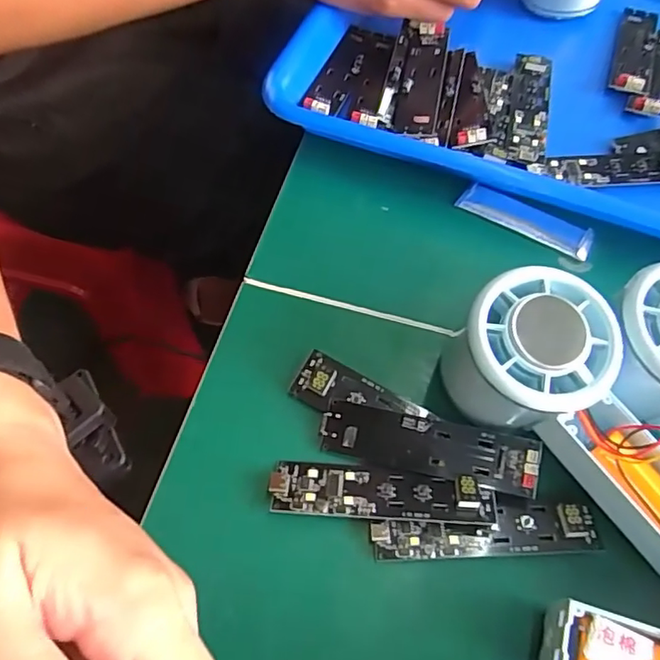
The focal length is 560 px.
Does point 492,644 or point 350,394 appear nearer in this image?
point 492,644

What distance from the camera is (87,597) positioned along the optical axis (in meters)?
0.146

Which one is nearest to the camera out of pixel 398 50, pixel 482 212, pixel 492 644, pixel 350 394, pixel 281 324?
pixel 492 644

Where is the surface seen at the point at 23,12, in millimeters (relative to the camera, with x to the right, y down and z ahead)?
(-169, -175, 307)

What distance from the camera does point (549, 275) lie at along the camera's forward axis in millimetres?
219

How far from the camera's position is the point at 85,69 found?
394 millimetres

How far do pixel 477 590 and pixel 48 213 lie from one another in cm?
44.2

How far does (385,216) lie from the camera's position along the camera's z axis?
1.016 feet

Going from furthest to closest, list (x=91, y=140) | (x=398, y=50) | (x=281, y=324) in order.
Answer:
(x=91, y=140)
(x=398, y=50)
(x=281, y=324)

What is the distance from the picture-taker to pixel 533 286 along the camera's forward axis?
0.220 m

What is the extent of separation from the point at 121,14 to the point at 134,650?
13.46 inches

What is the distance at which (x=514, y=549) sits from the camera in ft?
0.736

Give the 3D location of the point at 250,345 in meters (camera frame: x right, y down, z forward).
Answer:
(-0.039, 0.008, 0.274)

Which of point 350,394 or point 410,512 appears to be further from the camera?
point 350,394

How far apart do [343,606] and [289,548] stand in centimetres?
3.1

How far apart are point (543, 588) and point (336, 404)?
0.366 feet

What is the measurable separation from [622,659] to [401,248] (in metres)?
0.201

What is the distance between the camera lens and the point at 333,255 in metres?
0.298

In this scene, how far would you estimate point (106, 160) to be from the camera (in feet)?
1.343

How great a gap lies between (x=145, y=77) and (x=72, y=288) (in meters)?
0.260

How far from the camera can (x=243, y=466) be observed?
9.53 inches

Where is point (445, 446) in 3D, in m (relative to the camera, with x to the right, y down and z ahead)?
(0.049, 0.050, 0.239)

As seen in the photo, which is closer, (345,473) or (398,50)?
(345,473)
